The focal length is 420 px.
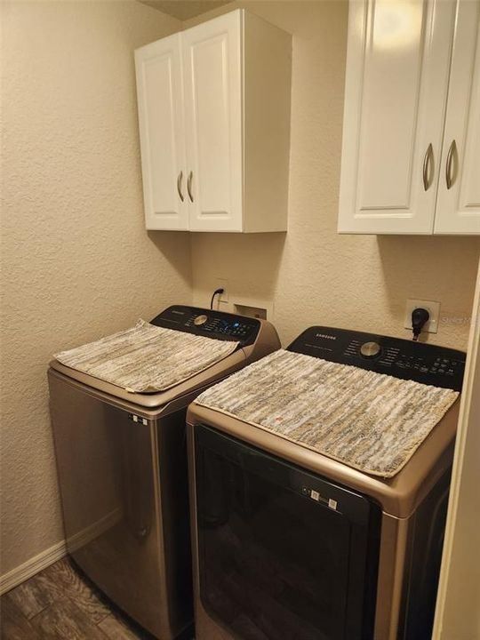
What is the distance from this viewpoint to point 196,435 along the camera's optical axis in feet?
3.90

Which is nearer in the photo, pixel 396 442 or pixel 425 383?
pixel 396 442

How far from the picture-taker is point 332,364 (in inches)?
55.1

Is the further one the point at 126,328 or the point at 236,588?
the point at 126,328

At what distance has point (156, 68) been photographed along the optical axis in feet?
5.46

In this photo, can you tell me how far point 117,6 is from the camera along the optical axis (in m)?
1.68

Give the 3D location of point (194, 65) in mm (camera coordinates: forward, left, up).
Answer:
(1545, 167, 928)

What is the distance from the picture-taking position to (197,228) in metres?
1.70

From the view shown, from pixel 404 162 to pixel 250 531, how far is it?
109 cm

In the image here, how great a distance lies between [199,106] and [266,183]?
37cm

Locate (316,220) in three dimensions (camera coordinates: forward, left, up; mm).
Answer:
(1669, -299, 394)

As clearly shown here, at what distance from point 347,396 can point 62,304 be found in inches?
45.2

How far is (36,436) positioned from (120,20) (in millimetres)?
1688

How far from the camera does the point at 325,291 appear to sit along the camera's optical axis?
66.7 inches

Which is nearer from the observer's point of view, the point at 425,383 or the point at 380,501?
the point at 380,501

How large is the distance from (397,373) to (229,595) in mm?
827

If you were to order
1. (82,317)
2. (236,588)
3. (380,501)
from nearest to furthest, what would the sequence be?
1. (380,501)
2. (236,588)
3. (82,317)

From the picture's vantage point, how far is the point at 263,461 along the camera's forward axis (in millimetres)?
1038

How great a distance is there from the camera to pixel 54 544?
70.7 inches

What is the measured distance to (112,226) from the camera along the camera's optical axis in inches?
71.0

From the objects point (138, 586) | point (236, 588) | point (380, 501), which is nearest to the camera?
point (380, 501)

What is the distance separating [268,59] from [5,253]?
3.82ft

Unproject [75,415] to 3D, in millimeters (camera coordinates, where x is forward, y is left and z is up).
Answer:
(1484, 577, -335)
